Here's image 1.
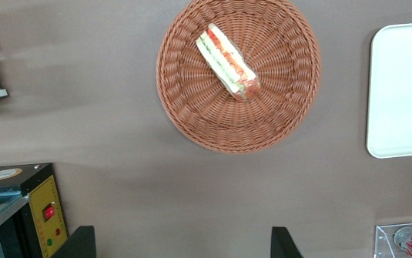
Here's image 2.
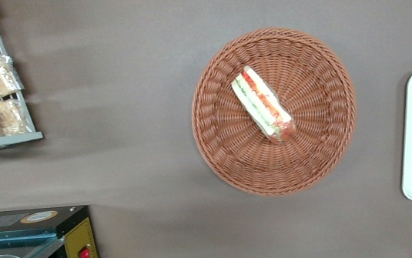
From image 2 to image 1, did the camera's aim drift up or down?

down

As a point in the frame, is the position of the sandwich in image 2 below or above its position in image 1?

below

